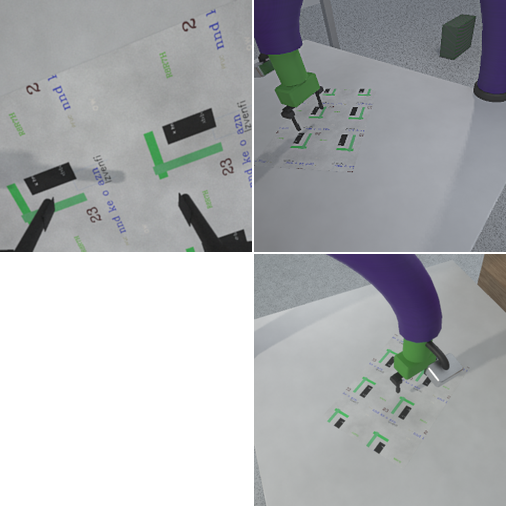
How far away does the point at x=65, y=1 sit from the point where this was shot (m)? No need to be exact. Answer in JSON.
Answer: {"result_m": 0.11}
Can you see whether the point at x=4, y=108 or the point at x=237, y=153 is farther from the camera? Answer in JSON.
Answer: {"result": "point at x=237, y=153"}
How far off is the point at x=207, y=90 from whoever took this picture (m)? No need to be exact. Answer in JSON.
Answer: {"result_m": 0.13}
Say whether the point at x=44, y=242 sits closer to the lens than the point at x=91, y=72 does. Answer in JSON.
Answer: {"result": false}
